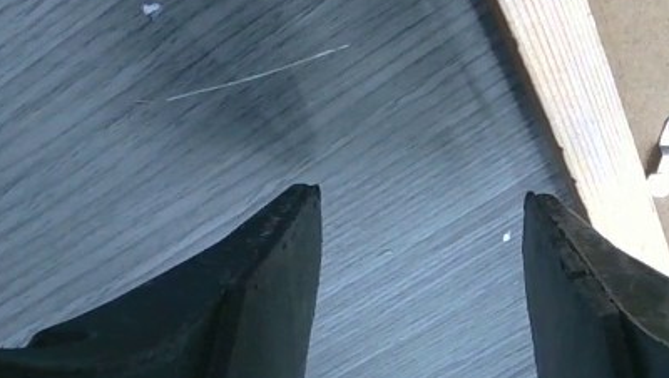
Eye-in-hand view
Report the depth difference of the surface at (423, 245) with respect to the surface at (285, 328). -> Around 0.066 meters deeper.
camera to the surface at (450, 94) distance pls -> Somewhere near 0.152 meters.
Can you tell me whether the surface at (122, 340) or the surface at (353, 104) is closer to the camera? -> The surface at (122, 340) is the nearer one.
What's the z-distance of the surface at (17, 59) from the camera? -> Looks like 0.137 meters.
